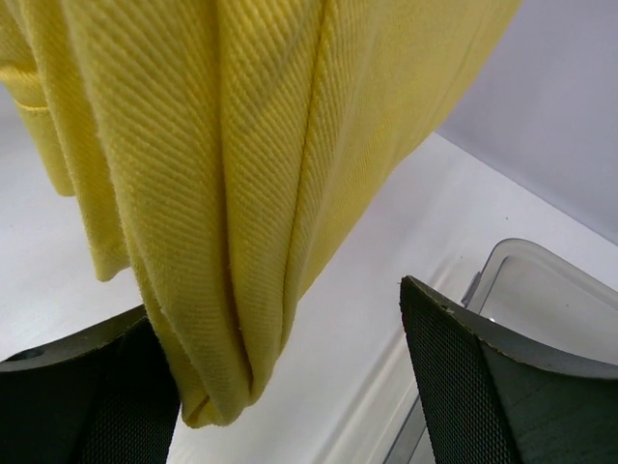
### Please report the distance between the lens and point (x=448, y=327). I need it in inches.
~4.1 inches.

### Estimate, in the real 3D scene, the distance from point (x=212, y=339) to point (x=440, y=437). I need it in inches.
~2.9 inches.

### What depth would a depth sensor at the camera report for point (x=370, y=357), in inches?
~14.0 inches.

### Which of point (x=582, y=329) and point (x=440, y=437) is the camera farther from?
Point (x=582, y=329).

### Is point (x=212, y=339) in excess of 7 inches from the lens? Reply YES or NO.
NO.

